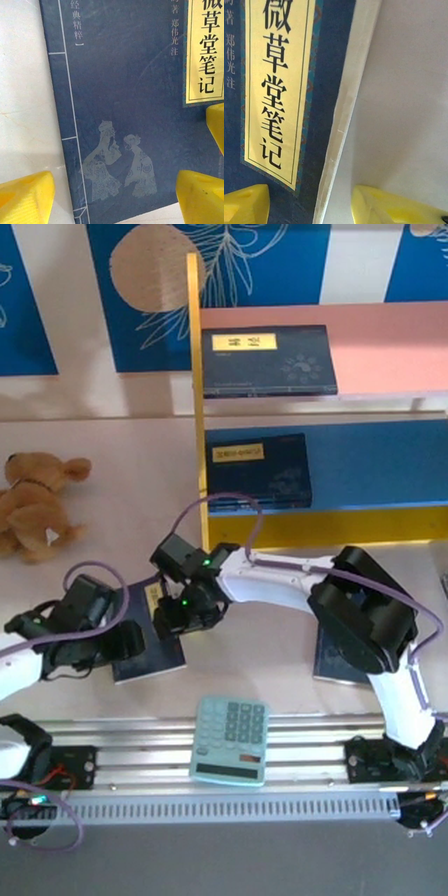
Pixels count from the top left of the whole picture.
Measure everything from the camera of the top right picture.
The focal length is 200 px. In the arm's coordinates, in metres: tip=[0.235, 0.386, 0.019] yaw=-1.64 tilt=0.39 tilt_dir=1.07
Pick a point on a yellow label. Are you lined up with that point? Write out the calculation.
Yellow label: at (279, 87)
Where the gripper would land: (311, 194)
Offset right in the picture ≈ -0.012 m
Offset up in the picture ≈ 0.050 m
Picture right, in the arm's axes = (cos(yaw), sin(yaw)) = (cos(-1.64), sin(-1.64)) = (-0.069, -0.998)
Picture up, in the arm's axes = (-sin(yaw), cos(yaw)) = (0.998, -0.069)
Move = offset right · picture right + offset up · picture up = -0.012 · (-0.069, -0.998) + 0.050 · (0.998, -0.069) = (0.051, 0.009) m
New position = tip + move = (0.235, 0.386) + (0.051, 0.009) = (0.286, 0.395) m
Length of the move = √(0.051² + 0.009²) = 0.052 m
Lined up (within 0.02 m)? 0.052 ≥ 0.02, so no
